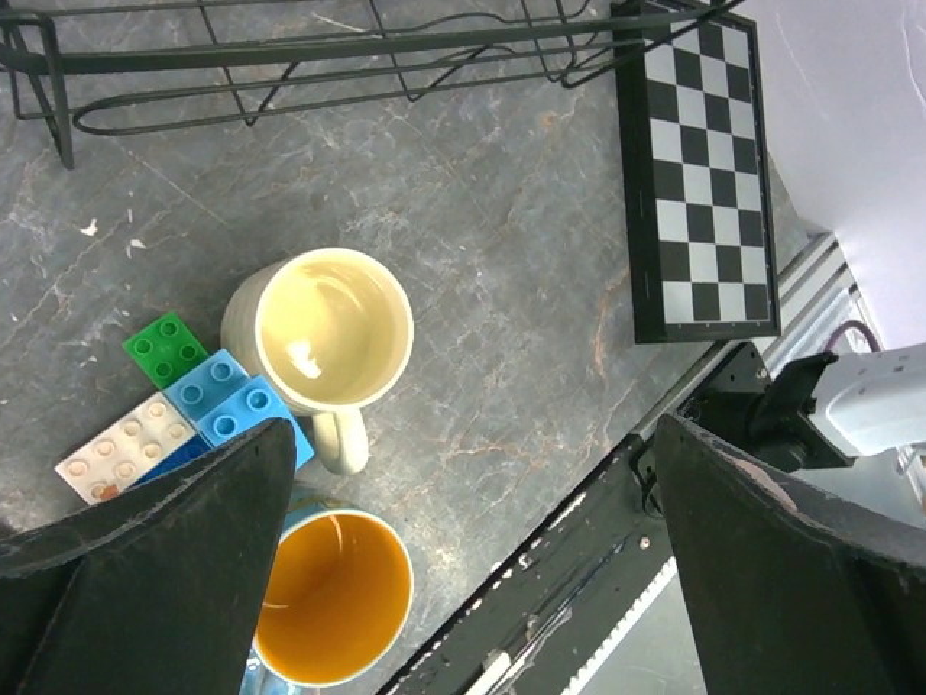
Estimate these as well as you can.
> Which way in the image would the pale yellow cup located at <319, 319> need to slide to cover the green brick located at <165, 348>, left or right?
left
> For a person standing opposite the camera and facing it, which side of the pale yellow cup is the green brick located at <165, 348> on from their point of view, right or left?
right
